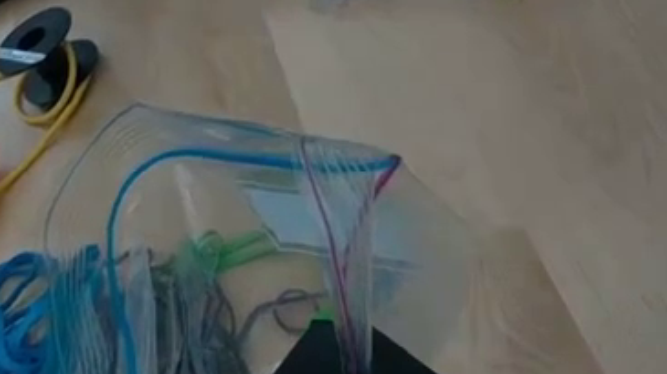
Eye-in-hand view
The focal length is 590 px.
Depth order question: does the spot at <61, 143> come after the spot at <587, 146> going away from the camera? yep
How far away from the viewer does the spot at <10, 110> sit? Roughly is fine. Its depth is about 0.46 m.
closer one? the spot at <468, 270> / the spot at <220, 210> The spot at <468, 270> is nearer.
